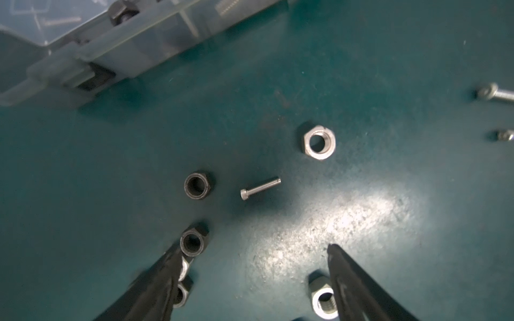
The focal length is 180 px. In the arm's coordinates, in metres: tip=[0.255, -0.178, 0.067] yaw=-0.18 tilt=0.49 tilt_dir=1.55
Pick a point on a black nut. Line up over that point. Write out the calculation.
Black nut: at (195, 236)
Where the gripper would land: (258, 220)
Gap right in the picture ≈ -0.054 m
Gap up in the picture ≈ -0.012 m
Picture right, in the arm's axes = (cos(yaw), sin(yaw)) = (cos(-0.18), sin(-0.18)) = (0.984, -0.179)
Picture up, in the arm's axes = (-sin(yaw), cos(yaw)) = (0.179, 0.984)
Move = gap right · picture right + gap up · picture up = -0.054 · (0.984, -0.179) + (-0.012) · (0.179, 0.984) = (-0.055, -0.002) m
Target = tip + move = (0.255, -0.178) + (-0.055, -0.002) = (0.200, -0.180) m
Distance to move = √((-0.055)² + (-0.002)²) = 0.055 m
Already lined up (within 0.02 m)? 0.055 ≥ 0.02, so no
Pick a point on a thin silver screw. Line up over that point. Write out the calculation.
Thin silver screw: at (245, 193)
Where the gripper would land: (258, 220)
Gap right in the picture ≈ -0.010 m
Gap up in the picture ≈ 0.024 m
Picture right, in the arm's axes = (cos(yaw), sin(yaw)) = (cos(-0.18), sin(-0.18)) = (0.984, -0.179)
Picture up, in the arm's axes = (-sin(yaw), cos(yaw)) = (0.179, 0.984)
Move = gap right · picture right + gap up · picture up = -0.010 · (0.984, -0.179) + 0.024 · (0.179, 0.984) = (-0.006, 0.025) m
Target = tip + move = (0.255, -0.178) + (-0.006, 0.025) = (0.249, -0.153) m
Distance to move = √((-0.006)² + 0.025²) = 0.026 m
Already lined up (within 0.02 m)? 0.026 ≥ 0.02, so no
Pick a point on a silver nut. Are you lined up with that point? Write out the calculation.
Silver nut: at (322, 132)
Where the gripper would land: (258, 220)
Gap right in the picture ≈ 0.050 m
Gap up in the picture ≈ 0.069 m
Picture right, in the arm's axes = (cos(yaw), sin(yaw)) = (cos(-0.18), sin(-0.18)) = (0.984, -0.179)
Picture up, in the arm's axes = (-sin(yaw), cos(yaw)) = (0.179, 0.984)
Move = gap right · picture right + gap up · picture up = 0.050 · (0.984, -0.179) + 0.069 · (0.179, 0.984) = (0.062, 0.059) m
Target = tip + move = (0.255, -0.178) + (0.062, 0.059) = (0.317, -0.119) m
Distance to move = √(0.062² + 0.059²) = 0.086 m
Lined up (within 0.02 m)? 0.086 ≥ 0.02, so no
